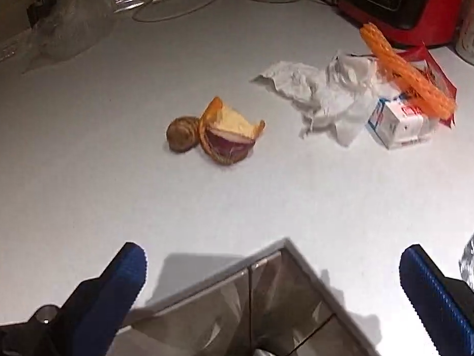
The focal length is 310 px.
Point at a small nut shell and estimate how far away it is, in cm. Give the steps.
Pixel: (182, 132)
Endpoints: (182, 116), (182, 152)
Size in the image = 152 - 116 = 36 px
Actual size ≈ 3.3 cm
Depth = focal length * actual size / size in the image = 310 * 3.3 / 36 = 28.4 cm
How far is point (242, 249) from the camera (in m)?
0.237
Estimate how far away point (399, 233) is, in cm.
25.2
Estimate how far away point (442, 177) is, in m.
0.297
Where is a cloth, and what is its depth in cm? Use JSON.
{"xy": [335, 98], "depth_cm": 30.6}
